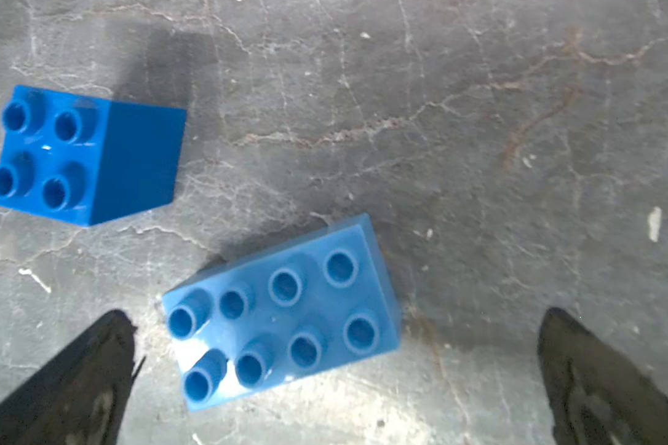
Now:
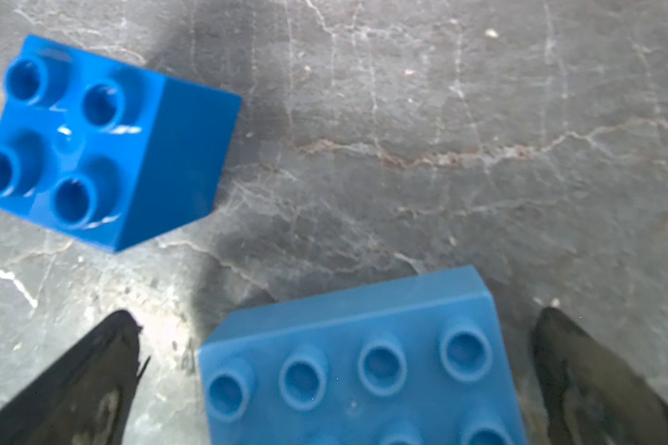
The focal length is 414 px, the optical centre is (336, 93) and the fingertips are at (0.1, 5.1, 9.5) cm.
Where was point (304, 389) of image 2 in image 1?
[235, 311]
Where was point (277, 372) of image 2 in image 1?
[215, 301]
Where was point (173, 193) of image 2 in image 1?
[134, 184]
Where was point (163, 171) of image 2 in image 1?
[122, 168]
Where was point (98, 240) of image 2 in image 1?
[76, 219]
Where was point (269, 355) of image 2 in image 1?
[210, 292]
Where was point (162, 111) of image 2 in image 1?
[112, 124]
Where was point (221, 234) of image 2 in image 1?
[181, 216]
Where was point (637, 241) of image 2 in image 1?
[484, 177]
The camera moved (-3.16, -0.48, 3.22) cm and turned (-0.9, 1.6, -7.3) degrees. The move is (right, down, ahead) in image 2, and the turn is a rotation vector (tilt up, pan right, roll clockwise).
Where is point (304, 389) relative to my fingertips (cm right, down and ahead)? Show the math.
Same point in image 1: (235, 311)
Lens distortion: small
With the camera's turn undone = (235, 311) rotated by (0.9, -1.6, 7.3) degrees = (197, 289)
Shift in x = 197 - 304 = -107 px
Pixels from centre = 197 - 336 = -139 px
Depth = (focal length * move right - pixels from centre * move ahead) / shift = (414 * (-3.16) - (-139) * 3.22) / (-107) = (-1308.24 - (-447.58)) / (-107) = -860.66 / (-107) = 8.0 cm
Right of the camera: about -0.6 cm
Down from the camera: about 5.4 cm
Offset = (right, down, depth) - fingertips = (-0.6, 5.4, 8.0) - (0.1, 5.1, 9.5) = (-0.7, 0.3, -1.5) cm
Is that point where the fingertips would close? yes
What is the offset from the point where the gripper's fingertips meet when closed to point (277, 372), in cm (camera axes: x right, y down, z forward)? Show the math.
Same point in image 1: (215, 301)
Lens distortion: small
With the camera's turn undone = (215, 301) rotated by (0.9, -1.6, 7.3) degrees = (178, 277)
Shift in x = 178 - 277 = -99 px
Pixels from centre = 178 - 336 = -158 px
Depth = (focal length * move right - pixels from centre * move ahead) / shift = (414 * (-3.16) - (-158) * 3.22) / (-99) = (-1308.24 - (-508.76)) / (-99) = -799.48 / (-99) = 8.1 cm
Right of the camera: about -1.1 cm
Down from the camera: about 5.1 cm
Offset = (right, down, depth) - fingertips = (-1.1, 5.1, 8.1) - (0.1, 5.1, 9.5) = (-1.2, 0.0, -1.4) cm
Is that point where the fingertips would close? yes
